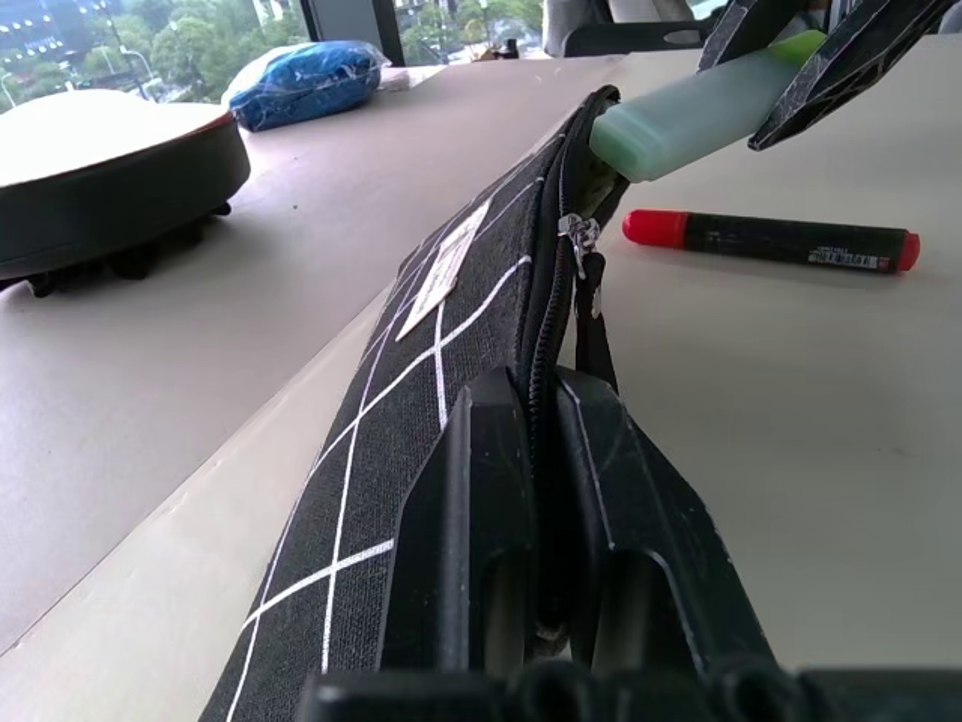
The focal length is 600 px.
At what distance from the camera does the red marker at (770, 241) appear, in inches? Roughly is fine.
Somewhere near 10in.
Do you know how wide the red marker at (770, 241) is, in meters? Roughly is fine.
Somewhere near 0.02m.
